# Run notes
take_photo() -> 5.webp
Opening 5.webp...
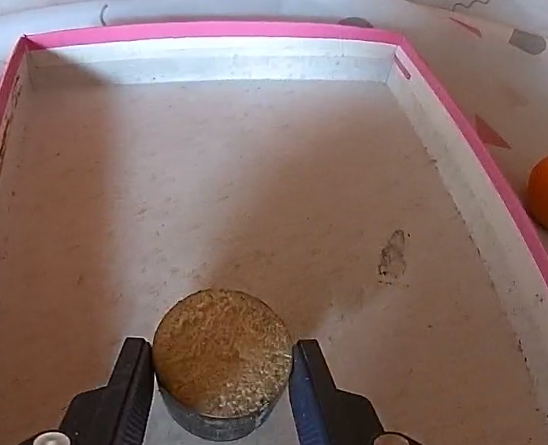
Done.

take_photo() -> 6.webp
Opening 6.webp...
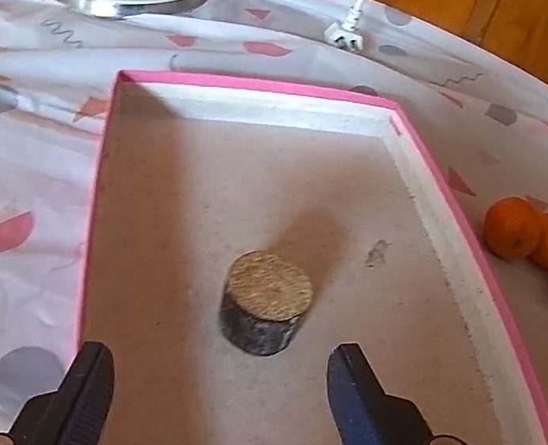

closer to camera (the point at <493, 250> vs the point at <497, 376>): the point at <497, 376>
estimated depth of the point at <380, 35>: 47.6 cm
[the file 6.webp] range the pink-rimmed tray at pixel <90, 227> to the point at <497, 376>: 19.9 cm
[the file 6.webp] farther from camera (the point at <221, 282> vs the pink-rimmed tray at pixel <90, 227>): the point at <221, 282>
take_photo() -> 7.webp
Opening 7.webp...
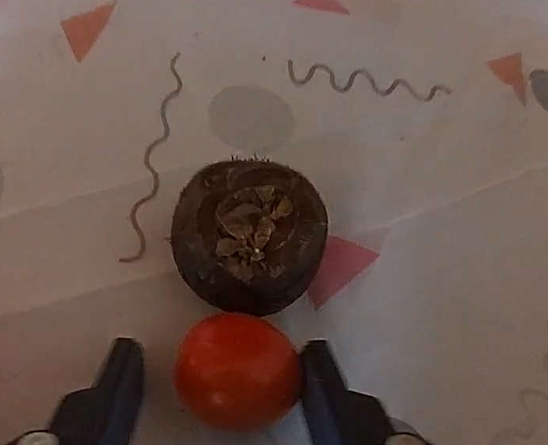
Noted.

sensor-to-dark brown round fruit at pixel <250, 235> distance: 12.2 cm
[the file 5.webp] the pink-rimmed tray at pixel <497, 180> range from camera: 18.0 cm
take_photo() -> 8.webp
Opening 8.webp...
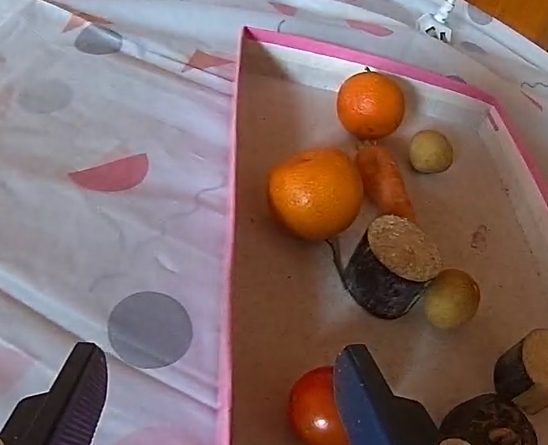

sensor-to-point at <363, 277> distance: 19.3 cm
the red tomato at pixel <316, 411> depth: 14.2 cm
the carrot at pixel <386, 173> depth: 23.3 cm
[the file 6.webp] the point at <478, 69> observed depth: 46.5 cm
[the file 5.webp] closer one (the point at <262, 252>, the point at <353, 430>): the point at <353, 430>
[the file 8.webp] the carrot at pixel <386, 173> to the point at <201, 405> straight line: 14.0 cm
